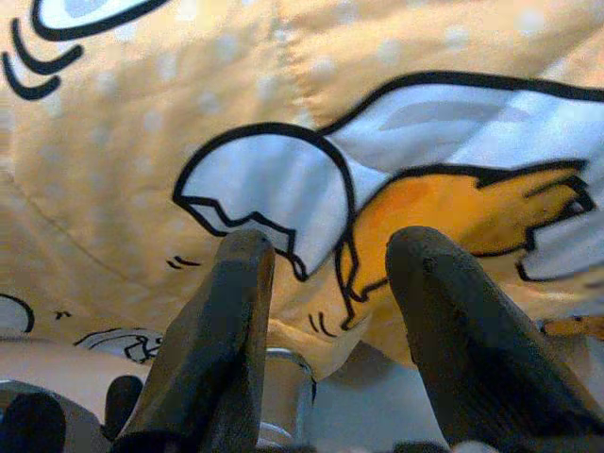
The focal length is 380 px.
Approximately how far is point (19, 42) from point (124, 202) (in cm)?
9.6

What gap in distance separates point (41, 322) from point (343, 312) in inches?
12.41

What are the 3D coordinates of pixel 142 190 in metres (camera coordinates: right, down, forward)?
(-0.092, -0.024, 0.229)

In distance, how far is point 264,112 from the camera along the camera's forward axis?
19.3cm

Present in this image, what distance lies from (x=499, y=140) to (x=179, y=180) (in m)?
0.174

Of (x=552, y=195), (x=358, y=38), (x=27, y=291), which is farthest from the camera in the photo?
(x=27, y=291)

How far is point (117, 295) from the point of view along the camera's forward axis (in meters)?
0.339

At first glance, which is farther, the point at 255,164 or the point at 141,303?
the point at 141,303

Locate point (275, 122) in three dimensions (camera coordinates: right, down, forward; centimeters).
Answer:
(-1.0, -5.5, 19.5)

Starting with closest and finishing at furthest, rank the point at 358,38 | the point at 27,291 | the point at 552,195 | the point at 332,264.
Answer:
the point at 358,38
the point at 552,195
the point at 332,264
the point at 27,291

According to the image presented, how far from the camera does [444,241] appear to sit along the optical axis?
8.8 centimetres

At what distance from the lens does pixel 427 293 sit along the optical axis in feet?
0.259

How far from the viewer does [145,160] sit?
0.214 meters

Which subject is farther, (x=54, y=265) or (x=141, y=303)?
(x=141, y=303)

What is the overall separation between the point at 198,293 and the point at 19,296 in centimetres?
36.6

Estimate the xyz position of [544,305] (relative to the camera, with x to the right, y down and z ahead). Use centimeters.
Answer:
(20.8, 6.3, 31.4)

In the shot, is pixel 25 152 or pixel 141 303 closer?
pixel 25 152

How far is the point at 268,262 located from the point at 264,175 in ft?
0.401

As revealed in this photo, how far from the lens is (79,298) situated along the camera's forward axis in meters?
0.344

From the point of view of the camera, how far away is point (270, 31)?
18.0cm

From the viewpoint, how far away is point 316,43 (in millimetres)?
179

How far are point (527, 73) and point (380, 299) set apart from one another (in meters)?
0.163

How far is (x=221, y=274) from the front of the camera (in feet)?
0.247
